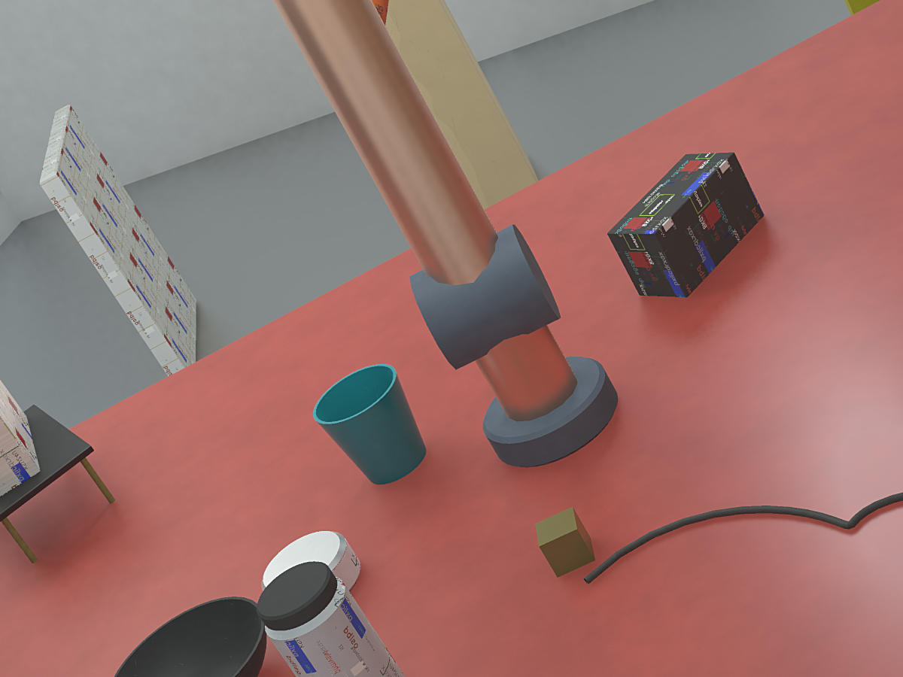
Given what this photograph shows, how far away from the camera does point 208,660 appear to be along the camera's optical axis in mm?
1694

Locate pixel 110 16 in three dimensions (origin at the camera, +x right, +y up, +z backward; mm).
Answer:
(-958, 905, -5455)

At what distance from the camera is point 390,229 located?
177.59 inches

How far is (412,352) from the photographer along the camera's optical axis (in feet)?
6.646

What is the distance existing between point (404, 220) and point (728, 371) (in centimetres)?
31.3

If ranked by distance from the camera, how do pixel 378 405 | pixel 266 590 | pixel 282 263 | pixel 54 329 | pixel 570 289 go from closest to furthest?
pixel 266 590 < pixel 378 405 < pixel 570 289 < pixel 282 263 < pixel 54 329

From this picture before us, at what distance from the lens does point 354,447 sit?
1.793m

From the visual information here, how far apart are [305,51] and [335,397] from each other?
0.382 m

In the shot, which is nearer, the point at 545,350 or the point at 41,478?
the point at 545,350

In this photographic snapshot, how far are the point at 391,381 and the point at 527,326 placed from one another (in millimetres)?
207

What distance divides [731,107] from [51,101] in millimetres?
3867

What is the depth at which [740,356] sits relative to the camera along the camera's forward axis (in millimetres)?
1703

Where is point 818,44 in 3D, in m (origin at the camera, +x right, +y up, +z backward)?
(0.411, 0.330, -2.179)

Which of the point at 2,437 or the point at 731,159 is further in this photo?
the point at 2,437

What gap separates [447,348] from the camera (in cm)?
166.3

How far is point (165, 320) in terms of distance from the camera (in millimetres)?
4330

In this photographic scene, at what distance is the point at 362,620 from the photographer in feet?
4.900
